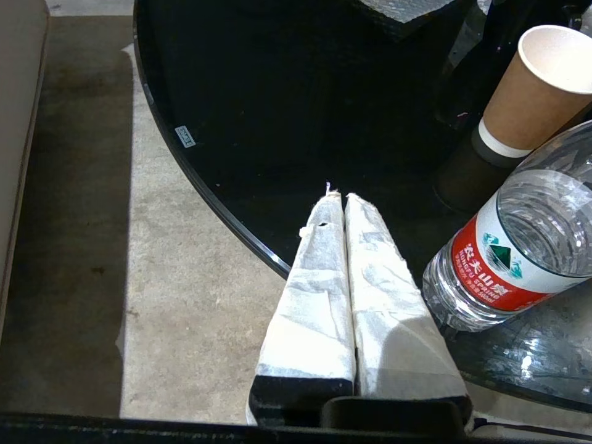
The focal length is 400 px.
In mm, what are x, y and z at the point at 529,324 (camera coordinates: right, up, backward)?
(180, -79, -302)

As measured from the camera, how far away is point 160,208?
0.811 meters

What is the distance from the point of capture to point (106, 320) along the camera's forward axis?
27.37 inches

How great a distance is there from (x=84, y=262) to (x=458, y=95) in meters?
0.683

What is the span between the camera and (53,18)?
1.066 m

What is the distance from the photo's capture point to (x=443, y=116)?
40.8 centimetres

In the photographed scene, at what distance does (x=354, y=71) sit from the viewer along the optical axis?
16.80 inches

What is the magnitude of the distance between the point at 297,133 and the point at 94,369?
0.545 meters

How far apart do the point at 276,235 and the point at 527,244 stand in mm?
181

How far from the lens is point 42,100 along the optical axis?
3.034ft

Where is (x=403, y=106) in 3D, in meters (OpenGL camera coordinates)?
(0.110, 0.118, -0.410)

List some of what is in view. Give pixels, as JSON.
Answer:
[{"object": "water bottle", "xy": [557, 228]}]

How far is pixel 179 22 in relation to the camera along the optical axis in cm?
43.5

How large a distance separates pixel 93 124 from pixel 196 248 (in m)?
0.395

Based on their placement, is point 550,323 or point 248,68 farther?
point 248,68

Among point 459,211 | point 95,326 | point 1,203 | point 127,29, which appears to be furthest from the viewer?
point 127,29

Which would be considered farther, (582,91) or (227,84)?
(227,84)

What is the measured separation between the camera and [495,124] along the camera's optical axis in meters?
0.364
